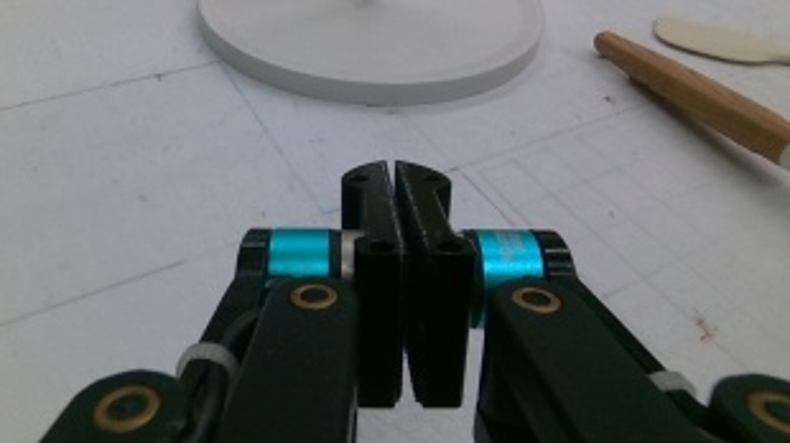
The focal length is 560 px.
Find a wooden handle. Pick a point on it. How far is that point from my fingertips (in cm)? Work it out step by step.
Where the fingertips would meet: at (383, 218), depth ≈ 11.4 cm
Wooden handle: at (755, 126), depth ≈ 23.4 cm
Ahead = object depth − fingertip depth = 23.4 − 11.4 = 12.0 cm
Right of the fingertips ≈ 16.9 cm
Down from the fingertips ≈ -3.1 cm
Distance = √(ahead² + right² + down²) = √(12.0² + 16.9² + (-3.1)²) = 21.0 cm
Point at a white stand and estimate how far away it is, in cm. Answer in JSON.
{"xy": [424, 36], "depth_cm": 30.3}
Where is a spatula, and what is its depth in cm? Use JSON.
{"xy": [727, 44], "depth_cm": 32.5}
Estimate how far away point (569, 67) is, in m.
0.304
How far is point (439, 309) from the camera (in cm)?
7.8
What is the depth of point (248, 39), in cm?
29.2
